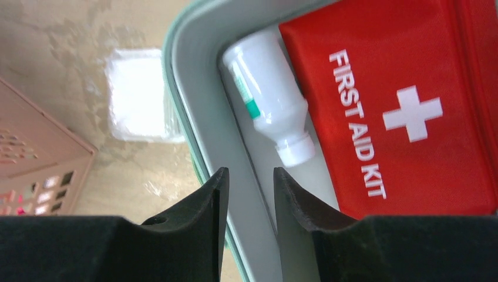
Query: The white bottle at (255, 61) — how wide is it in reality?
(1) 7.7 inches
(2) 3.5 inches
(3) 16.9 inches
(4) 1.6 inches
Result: (4)
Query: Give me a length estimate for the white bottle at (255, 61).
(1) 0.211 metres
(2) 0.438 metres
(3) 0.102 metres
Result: (3)
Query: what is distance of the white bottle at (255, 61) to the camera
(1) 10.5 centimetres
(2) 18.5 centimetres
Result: (2)
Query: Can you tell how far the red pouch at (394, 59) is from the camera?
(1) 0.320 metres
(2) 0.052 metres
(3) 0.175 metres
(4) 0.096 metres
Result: (3)
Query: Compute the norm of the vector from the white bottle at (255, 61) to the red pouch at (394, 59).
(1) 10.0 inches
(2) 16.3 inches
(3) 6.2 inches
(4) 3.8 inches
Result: (4)
